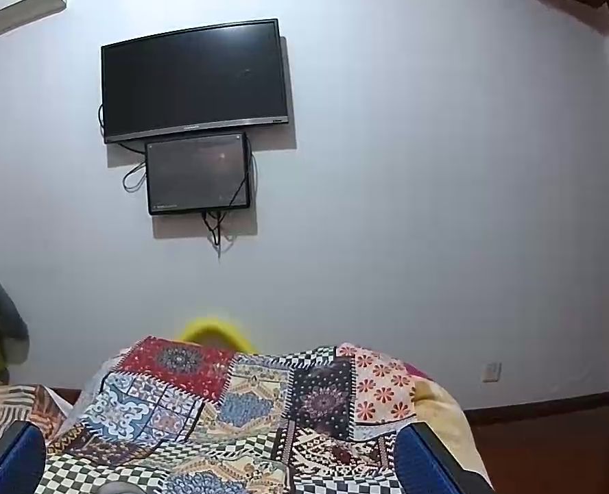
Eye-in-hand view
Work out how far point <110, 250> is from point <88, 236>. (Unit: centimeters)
My estimate is 12 centimetres.
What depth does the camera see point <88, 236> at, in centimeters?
160 centimetres.
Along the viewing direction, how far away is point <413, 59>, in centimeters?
159 centimetres, roughly.
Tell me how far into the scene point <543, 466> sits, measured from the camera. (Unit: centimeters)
It's 137 centimetres away.
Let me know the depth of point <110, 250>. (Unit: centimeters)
Its depth is about 161 centimetres.
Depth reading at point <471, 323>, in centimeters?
Depth: 169 centimetres.
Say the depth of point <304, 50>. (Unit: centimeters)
Estimated at 158 centimetres.
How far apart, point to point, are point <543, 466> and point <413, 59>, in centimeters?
approx 171 centimetres
